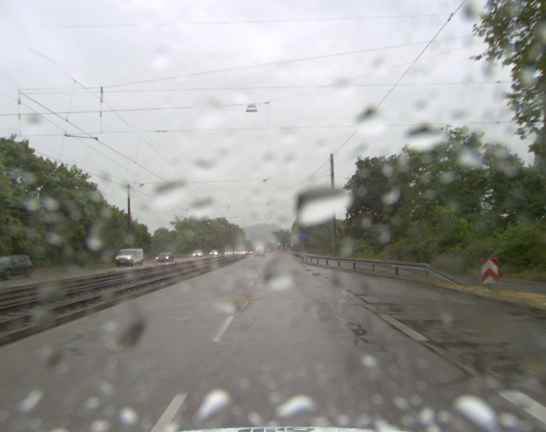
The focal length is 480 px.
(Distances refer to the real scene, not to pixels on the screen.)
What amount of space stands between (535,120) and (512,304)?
6.24m

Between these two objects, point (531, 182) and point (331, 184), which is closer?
point (531, 182)

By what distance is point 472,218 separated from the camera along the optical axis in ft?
86.2

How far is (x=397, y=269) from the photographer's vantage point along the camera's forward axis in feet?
80.8

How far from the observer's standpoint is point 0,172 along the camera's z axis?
143 ft

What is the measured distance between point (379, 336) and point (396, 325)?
120 cm

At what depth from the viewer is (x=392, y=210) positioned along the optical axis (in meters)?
49.3

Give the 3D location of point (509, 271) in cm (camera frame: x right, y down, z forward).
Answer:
(1009, 239, 2056)

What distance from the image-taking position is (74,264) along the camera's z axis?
54800mm

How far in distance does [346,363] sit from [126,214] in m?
76.4

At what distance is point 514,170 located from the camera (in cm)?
2981

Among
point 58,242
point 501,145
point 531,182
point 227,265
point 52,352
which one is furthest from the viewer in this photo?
point 58,242

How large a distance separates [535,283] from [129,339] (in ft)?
47.4

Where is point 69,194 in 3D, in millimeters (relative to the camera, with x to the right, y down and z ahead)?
(-22806, -2236, 54031)

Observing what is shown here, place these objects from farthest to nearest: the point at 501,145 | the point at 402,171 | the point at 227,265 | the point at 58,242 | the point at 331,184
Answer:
the point at 331,184
the point at 58,242
the point at 227,265
the point at 402,171
the point at 501,145

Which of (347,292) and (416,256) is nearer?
(347,292)

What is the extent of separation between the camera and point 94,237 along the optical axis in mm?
58243

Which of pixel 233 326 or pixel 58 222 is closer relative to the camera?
pixel 233 326

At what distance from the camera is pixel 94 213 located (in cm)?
6020

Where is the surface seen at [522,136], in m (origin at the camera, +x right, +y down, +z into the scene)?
(7.87, -2.43, 15.44)

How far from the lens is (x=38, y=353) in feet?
23.2

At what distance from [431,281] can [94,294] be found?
12.8m

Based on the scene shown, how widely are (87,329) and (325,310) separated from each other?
557 centimetres
